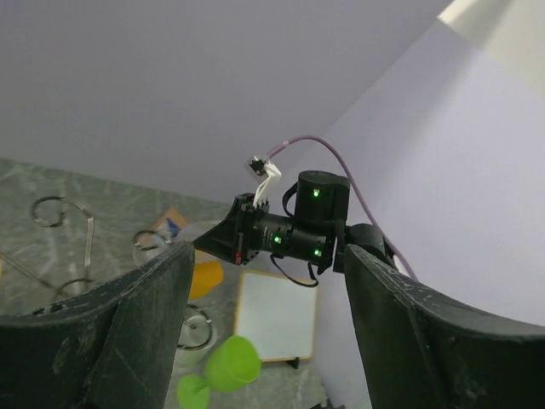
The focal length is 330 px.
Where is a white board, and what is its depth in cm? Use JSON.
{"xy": [275, 317], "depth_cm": 85.6}
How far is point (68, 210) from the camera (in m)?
0.75
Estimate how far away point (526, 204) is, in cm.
73.4
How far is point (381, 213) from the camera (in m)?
0.94
